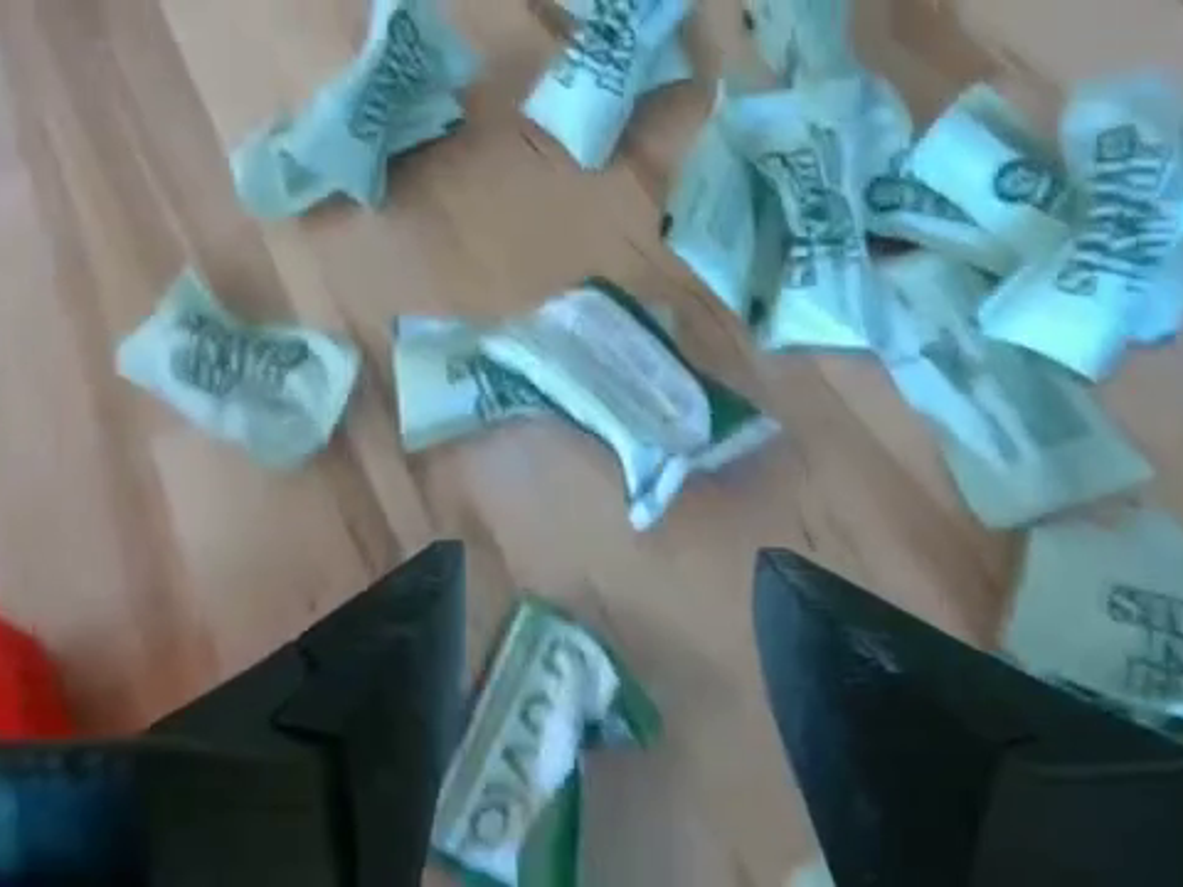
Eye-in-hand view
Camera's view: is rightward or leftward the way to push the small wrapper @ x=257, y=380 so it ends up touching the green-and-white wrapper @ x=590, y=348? rightward
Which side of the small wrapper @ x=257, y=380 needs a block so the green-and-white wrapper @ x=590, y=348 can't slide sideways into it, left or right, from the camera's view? right
